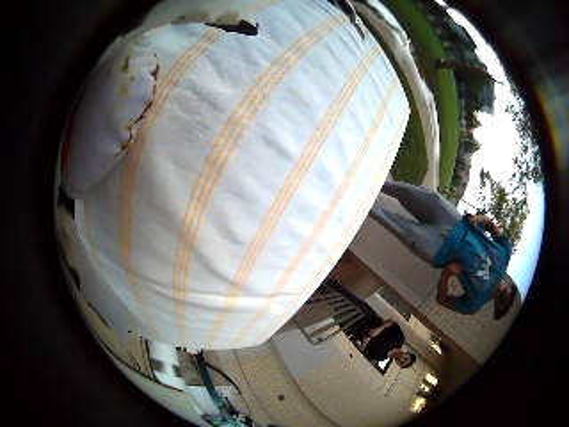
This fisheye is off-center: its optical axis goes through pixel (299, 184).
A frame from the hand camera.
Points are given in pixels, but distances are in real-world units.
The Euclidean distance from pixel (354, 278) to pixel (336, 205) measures three hundred six centimetres.
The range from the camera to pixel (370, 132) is fifteen centimetres.
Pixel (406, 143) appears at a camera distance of one hundred fifty-four centimetres.
